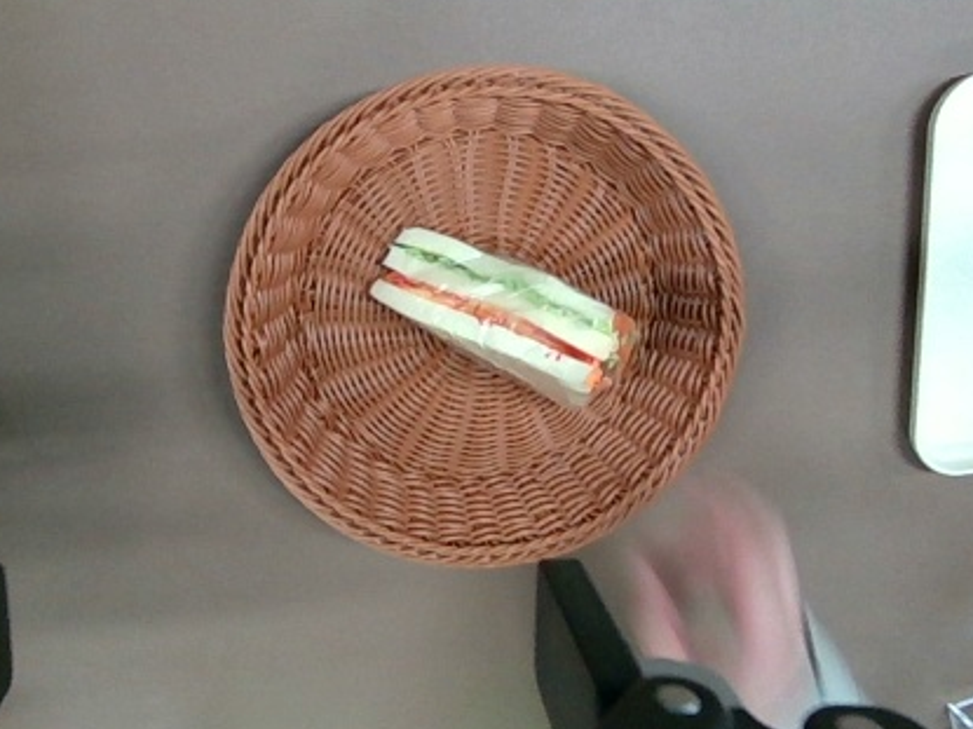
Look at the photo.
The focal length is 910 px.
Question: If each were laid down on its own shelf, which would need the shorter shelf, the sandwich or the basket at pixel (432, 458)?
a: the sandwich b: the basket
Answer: a

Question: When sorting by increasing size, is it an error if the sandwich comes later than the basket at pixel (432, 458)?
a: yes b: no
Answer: a

